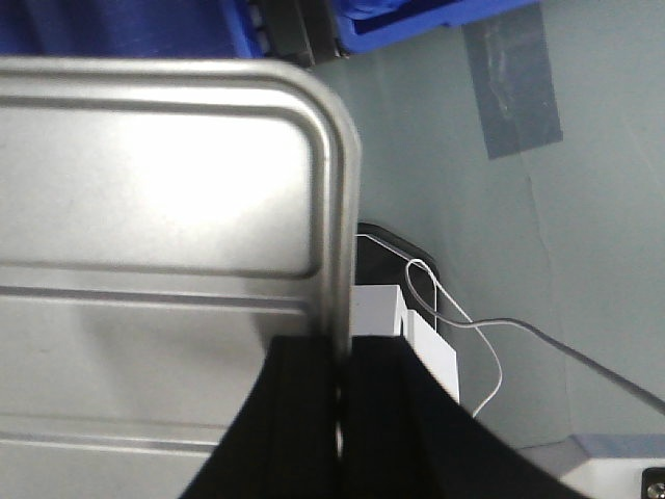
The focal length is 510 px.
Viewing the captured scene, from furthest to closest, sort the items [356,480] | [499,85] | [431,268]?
[431,268] → [499,85] → [356,480]

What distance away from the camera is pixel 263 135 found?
0.320 ft

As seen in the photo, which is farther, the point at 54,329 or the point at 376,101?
the point at 376,101

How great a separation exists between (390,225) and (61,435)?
3.792 feet

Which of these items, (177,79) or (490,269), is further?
(490,269)

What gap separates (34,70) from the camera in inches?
4.48

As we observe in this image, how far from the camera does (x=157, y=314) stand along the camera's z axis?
11.4 centimetres

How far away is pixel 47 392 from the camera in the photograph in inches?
5.02

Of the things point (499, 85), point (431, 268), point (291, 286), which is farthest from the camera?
point (431, 268)

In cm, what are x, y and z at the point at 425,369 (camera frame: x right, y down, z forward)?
(1.8, 2.6, 9.8)

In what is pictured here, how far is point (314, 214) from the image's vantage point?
0.104m

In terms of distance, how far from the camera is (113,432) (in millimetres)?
131

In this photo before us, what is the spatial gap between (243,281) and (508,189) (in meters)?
0.870

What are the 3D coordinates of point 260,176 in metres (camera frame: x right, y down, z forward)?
(-0.014, -0.011, 0.100)

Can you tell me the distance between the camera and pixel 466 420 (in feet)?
0.258

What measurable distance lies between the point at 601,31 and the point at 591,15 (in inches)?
1.42

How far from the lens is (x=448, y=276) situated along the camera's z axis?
3.571ft

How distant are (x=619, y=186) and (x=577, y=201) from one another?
12.4 cm

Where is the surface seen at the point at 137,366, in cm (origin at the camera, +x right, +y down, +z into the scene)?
(-4.5, 3.1, 12.0)

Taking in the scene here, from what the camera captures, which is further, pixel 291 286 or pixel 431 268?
pixel 431 268

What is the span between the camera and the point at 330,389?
0.095 metres

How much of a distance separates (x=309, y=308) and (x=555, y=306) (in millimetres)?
975
